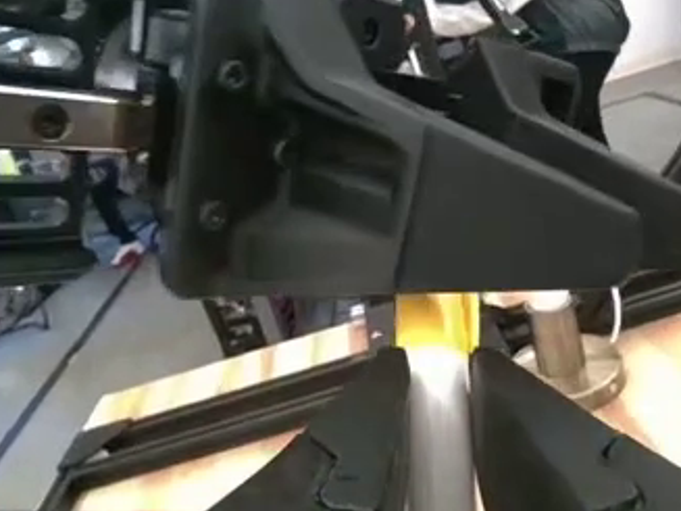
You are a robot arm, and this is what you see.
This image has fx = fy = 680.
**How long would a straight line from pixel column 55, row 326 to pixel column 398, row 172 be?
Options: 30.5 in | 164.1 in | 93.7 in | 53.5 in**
164.1 in

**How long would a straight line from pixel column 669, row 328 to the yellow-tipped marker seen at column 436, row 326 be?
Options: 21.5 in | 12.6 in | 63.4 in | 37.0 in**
21.5 in

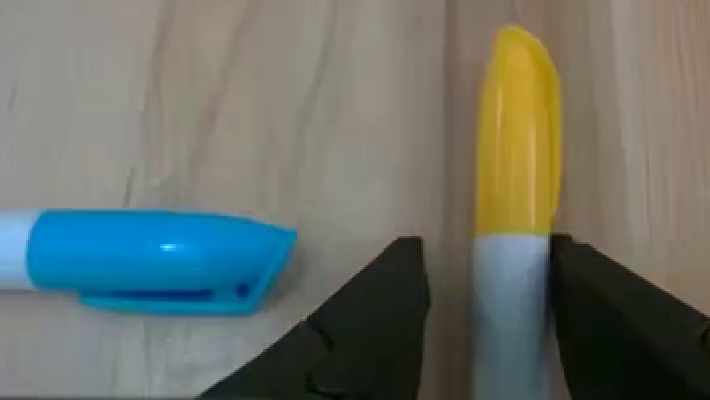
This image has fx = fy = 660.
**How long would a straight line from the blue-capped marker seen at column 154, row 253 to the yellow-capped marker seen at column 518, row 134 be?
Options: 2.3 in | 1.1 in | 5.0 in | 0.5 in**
2.3 in

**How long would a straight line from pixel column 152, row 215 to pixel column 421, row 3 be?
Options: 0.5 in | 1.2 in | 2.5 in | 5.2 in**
2.5 in

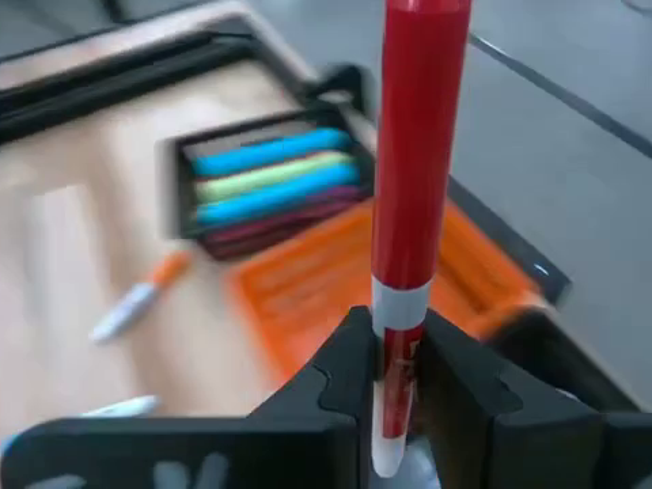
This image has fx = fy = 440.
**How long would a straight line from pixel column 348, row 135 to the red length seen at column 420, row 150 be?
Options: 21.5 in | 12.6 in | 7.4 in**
12.6 in

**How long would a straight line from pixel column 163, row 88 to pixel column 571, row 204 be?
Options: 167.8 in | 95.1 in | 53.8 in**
53.8 in

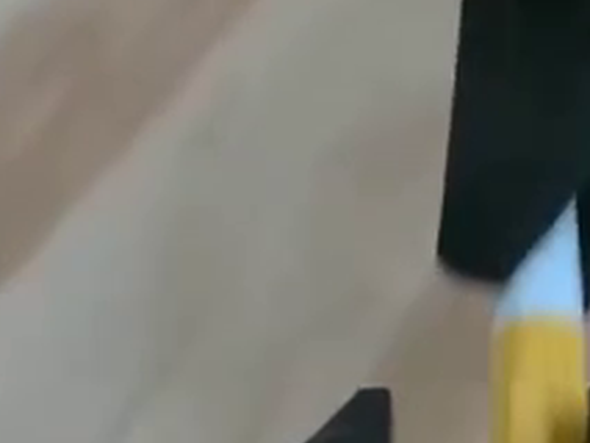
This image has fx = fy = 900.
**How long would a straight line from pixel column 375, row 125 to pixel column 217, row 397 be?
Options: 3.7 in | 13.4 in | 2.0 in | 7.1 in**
3.7 in

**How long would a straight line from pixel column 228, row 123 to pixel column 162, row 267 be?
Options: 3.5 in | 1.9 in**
1.9 in

